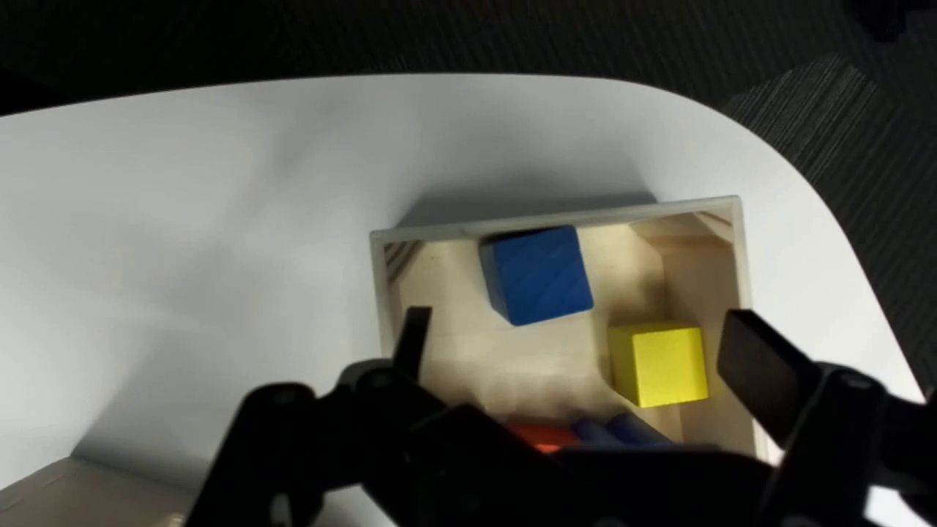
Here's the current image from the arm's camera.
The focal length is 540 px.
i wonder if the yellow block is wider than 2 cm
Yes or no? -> yes
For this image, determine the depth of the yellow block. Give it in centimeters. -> 22.3 cm
